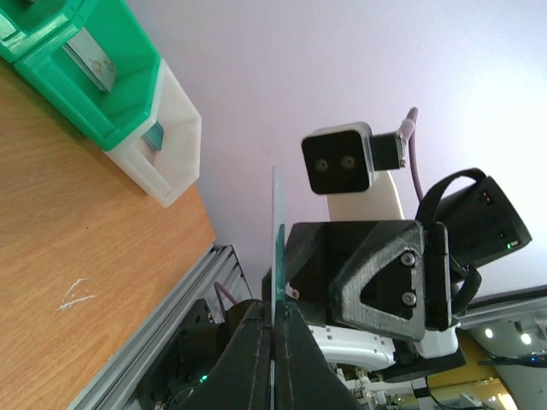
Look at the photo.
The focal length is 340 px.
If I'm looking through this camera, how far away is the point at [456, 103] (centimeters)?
Somewhere near 60 centimeters.
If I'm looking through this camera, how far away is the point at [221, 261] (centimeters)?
Somewhere near 67 centimeters.
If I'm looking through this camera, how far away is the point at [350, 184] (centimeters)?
Somewhere near 22 centimeters.
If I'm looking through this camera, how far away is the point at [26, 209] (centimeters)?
Somewhere near 30 centimeters.
